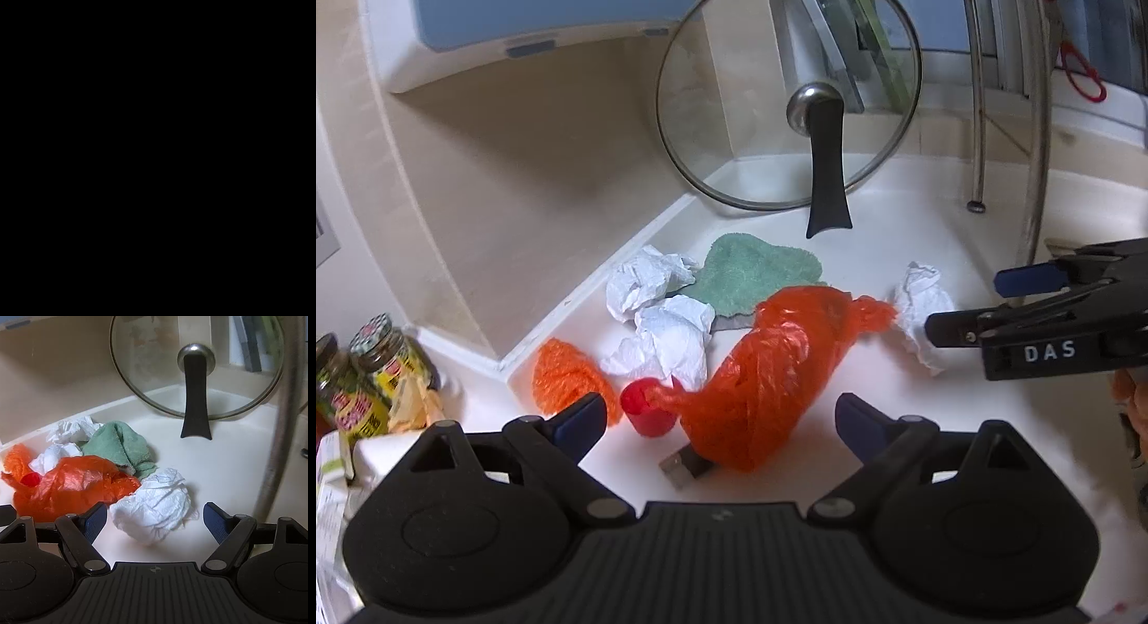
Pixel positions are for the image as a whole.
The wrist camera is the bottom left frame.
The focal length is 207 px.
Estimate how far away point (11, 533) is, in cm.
6.8
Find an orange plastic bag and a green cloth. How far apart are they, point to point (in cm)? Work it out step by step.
Orange plastic bag: pixel (73, 482), depth ≈ 20.9 cm
Green cloth: pixel (125, 447), depth ≈ 29.6 cm
Gap across the image ≈ 6.2 cm
Depth gap = 29.6 - 20.9 = 8.7 cm
Straight-line distance = sqrt(gap across the image^2 + depth gap^2) = sqrt(6.2^2 + 8.7^2) = 10.7 cm
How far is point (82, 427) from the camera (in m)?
0.348
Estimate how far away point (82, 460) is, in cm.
22.7
